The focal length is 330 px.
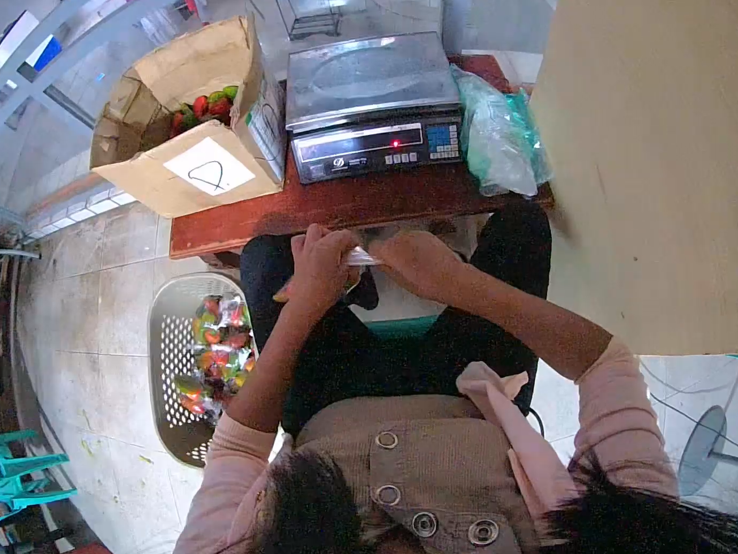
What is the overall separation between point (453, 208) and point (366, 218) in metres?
0.17

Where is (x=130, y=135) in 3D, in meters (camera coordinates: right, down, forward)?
(-0.554, -0.331, 0.566)

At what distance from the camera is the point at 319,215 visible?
2.142 ft

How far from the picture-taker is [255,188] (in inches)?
24.43

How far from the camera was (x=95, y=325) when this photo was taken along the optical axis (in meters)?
1.13

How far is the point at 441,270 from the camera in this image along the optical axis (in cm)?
36.7

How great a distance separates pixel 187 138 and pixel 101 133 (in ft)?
0.95

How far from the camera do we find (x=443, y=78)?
560 mm

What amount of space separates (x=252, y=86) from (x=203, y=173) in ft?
0.59

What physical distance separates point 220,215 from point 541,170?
71.8 cm

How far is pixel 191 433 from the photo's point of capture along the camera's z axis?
0.71m

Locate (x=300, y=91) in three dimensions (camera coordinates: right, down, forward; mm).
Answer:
(-135, -377, 583)

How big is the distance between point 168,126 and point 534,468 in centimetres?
98.3

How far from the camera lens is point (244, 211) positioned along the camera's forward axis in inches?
26.63

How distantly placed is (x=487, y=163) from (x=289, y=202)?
41.1cm

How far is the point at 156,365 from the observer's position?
0.66 meters

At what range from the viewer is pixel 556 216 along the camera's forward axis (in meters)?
0.59

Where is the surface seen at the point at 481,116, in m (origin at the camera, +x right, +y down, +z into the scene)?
(0.229, -0.317, 0.573)
